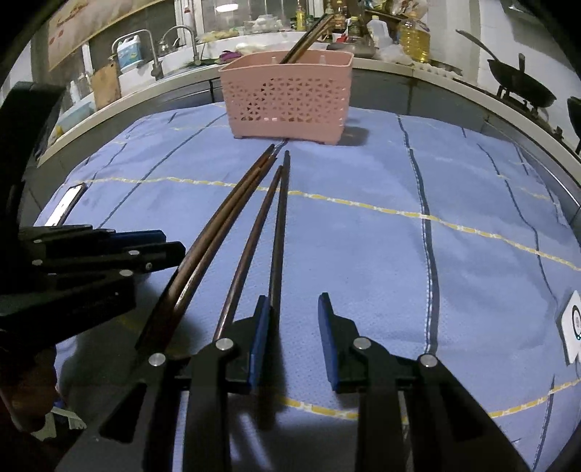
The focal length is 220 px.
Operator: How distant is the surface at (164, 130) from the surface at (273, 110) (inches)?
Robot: 10.4
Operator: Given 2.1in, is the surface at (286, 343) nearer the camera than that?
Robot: No.
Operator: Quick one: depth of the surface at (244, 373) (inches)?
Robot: 2.6
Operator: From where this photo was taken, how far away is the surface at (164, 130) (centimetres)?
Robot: 34.9
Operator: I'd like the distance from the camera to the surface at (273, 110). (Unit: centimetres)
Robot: 23.8
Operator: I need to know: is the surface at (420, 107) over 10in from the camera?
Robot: Yes.
